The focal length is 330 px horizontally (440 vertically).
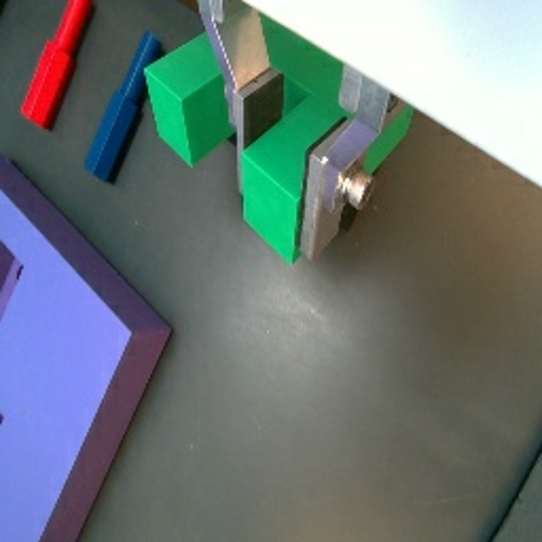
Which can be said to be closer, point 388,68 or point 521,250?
point 388,68

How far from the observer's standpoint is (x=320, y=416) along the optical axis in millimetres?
232

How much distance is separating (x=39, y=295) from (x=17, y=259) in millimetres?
55

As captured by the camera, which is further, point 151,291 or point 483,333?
point 151,291

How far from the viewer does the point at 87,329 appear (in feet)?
0.732

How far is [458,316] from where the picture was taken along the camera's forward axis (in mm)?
213

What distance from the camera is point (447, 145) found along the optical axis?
222mm

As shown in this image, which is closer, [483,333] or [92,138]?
[483,333]

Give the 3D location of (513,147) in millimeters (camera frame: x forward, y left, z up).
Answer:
(63, -48, 18)

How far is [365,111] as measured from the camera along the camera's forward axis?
0.105m

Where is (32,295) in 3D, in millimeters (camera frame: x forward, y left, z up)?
(238, 168, -12)

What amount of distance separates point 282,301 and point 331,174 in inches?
5.47

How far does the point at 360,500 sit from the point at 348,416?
1.66 inches

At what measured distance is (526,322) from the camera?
0.203 metres

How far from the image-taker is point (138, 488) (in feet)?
0.868

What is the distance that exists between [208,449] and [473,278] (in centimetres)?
20.7

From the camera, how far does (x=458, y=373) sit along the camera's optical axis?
0.211m
